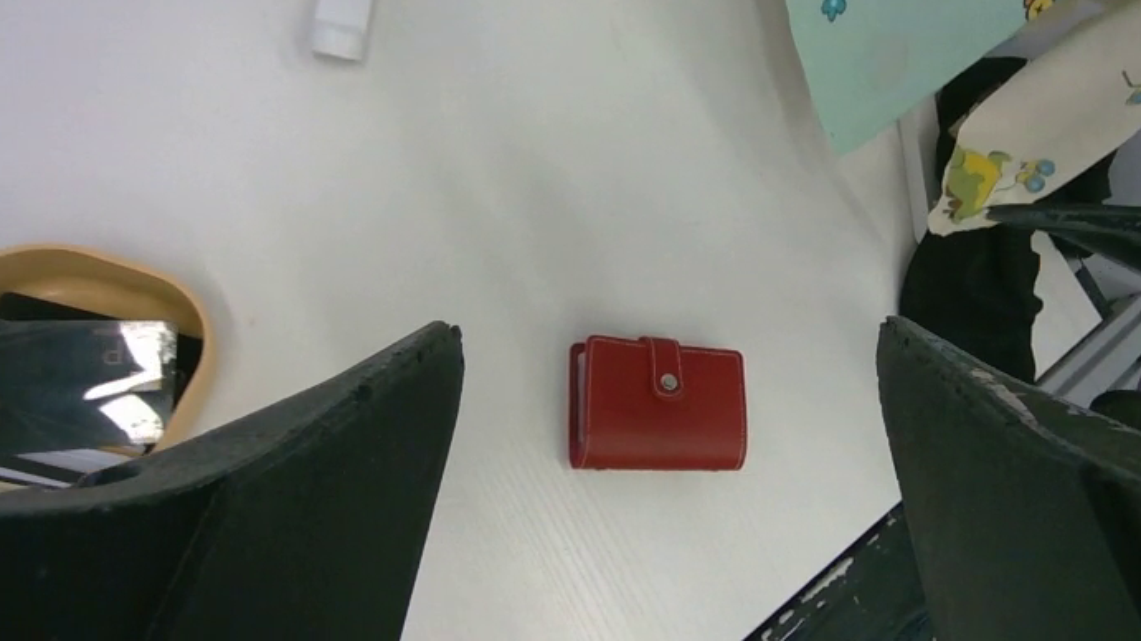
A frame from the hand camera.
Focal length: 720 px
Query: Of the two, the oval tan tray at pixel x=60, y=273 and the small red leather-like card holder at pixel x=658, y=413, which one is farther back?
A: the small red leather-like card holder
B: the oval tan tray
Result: A
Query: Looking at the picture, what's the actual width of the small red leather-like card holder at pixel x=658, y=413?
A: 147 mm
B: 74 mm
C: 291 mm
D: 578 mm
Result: B
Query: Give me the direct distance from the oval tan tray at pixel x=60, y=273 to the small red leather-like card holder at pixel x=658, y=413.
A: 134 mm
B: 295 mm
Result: B
